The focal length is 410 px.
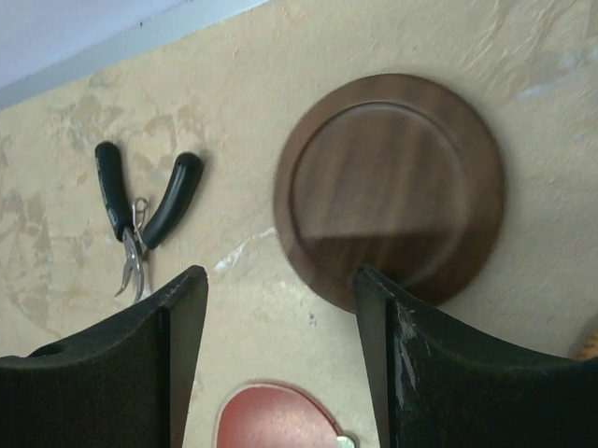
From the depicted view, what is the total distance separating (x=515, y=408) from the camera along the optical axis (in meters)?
0.052

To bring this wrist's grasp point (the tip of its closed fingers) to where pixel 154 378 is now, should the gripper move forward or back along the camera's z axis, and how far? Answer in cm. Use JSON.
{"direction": "back", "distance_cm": 6.1}

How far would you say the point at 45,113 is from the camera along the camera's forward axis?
0.957 feet

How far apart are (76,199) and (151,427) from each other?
229 millimetres

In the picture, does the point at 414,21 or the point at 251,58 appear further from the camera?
the point at 251,58

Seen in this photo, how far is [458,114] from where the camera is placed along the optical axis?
139mm

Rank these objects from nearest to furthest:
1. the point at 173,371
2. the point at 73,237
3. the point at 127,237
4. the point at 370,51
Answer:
1. the point at 173,371
2. the point at 370,51
3. the point at 127,237
4. the point at 73,237

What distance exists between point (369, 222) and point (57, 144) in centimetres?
24.4

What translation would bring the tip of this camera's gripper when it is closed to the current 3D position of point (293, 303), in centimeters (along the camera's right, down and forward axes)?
(0.4, 1.7, 2.9)

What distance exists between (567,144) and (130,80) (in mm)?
221

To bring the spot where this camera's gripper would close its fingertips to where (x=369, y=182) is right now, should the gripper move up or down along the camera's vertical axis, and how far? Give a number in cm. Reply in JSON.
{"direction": "up", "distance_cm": 3.3}

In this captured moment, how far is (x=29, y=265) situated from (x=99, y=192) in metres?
0.112

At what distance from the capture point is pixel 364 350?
135 mm

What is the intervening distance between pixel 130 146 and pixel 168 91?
4.3 centimetres

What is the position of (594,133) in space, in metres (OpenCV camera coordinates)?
(0.087, -0.027, 0.121)

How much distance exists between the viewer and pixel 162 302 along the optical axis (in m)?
0.102

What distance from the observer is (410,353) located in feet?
0.282

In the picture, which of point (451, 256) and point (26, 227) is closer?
point (451, 256)

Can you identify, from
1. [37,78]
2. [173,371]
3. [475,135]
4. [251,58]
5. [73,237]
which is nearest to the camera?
[173,371]

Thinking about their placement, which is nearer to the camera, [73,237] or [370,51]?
[370,51]

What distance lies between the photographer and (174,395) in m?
0.103

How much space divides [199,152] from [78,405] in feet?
0.539

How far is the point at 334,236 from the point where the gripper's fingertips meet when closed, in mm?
26

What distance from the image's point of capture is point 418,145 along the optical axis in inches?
5.73

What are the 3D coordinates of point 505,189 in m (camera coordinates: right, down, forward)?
(0.067, -0.011, 0.134)

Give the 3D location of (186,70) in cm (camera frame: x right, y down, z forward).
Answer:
(-5.9, -8.1, 21.2)

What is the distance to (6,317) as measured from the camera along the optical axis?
333mm
